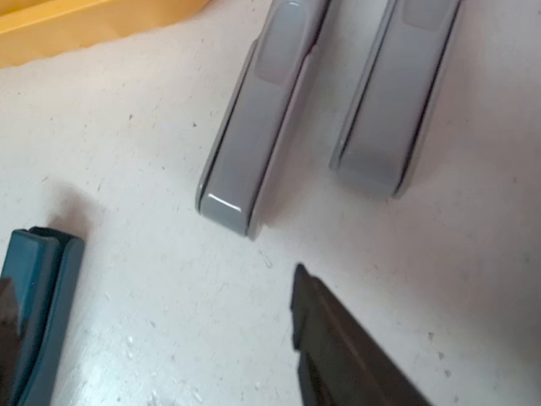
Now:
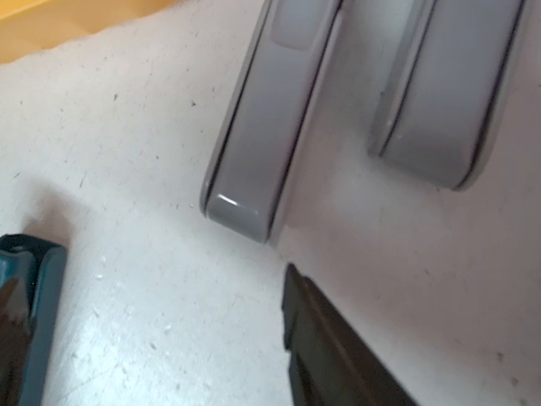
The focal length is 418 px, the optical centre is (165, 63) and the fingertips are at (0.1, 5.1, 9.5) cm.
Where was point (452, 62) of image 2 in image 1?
[388, 99]
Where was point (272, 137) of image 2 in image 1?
[253, 150]
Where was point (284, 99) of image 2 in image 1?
[263, 122]
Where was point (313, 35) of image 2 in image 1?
[286, 73]
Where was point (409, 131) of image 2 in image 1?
[356, 150]
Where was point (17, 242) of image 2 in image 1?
[43, 233]
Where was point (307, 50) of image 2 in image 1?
[281, 84]
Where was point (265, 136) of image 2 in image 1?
[247, 149]
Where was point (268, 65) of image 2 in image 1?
[251, 94]
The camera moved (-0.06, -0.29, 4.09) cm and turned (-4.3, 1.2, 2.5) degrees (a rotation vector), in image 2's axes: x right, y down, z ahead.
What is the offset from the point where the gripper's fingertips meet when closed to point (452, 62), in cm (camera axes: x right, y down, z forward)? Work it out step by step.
Match in image 1: (388, 99)
Lens distortion: small
Corrected for the turn = (388, 99) rotated by (4.3, -1.2, -2.5) degrees = (377, 58)
Shift in x = 377 - 452 = -75 px
Pixels from centre = 377 - 165 = 212 px
Depth = (focal length * move right - pixels from centre * move ahead) / shift = (418 * (-0.06) - 212 * 4.09) / (-75) = (-25.08 - 867.08) / (-75) = -892.16 / (-75) = 11.9 cm
Right of the camera = (x - centre x) * depth / focal length = (452 - 165) * 11.9 / 418 = 8.2 cm
Down from the camera = (y - centre y) * depth / focal length = (62 - 63) * 11.9 / 418 = 0.0 cm
From the fingertips = (right, down, depth) - fingertips = (8.2, 0.0, 11.9) - (0.1, 5.1, 9.5) = (8.1, -5.1, 2.4) cm
Between the fingers? no
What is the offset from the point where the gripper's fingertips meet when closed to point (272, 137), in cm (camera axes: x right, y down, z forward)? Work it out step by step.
Match in image 1: (253, 150)
Lens distortion: small
Corrected for the turn = (253, 150) rotated by (4.3, -1.2, -2.5) degrees = (246, 114)
Shift in x = 246 - 272 = -26 px
Pixels from centre = 246 - 165 = 81 px
Depth = (focal length * move right - pixels from centre * move ahead) / shift = (418 * (-0.06) - 81 * 4.09) / (-26) = (-25.08 - 331.29) / (-26) = -356.37 / (-26) = 13.7 cm
Right of the camera: about 3.5 cm
Down from the camera: about 2.2 cm
From the fingertips = (right, down, depth) - fingertips = (3.5, 2.2, 13.7) - (0.1, 5.1, 9.5) = (3.4, -2.9, 4.2) cm
Between the fingers? no
